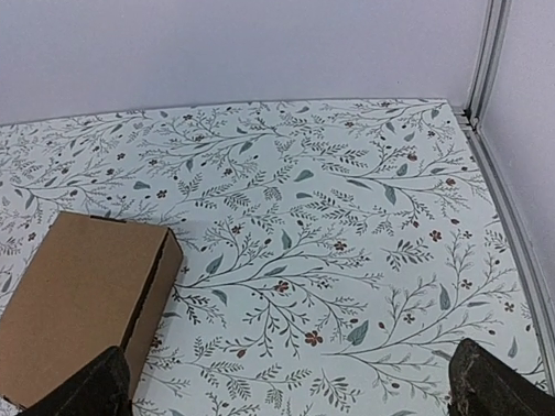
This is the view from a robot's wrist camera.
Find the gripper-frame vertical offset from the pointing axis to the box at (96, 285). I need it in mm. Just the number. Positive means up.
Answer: -180
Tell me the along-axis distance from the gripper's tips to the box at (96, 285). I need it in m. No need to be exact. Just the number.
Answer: 0.23
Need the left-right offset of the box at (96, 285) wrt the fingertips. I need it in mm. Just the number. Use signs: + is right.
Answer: -210
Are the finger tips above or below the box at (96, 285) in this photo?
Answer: below
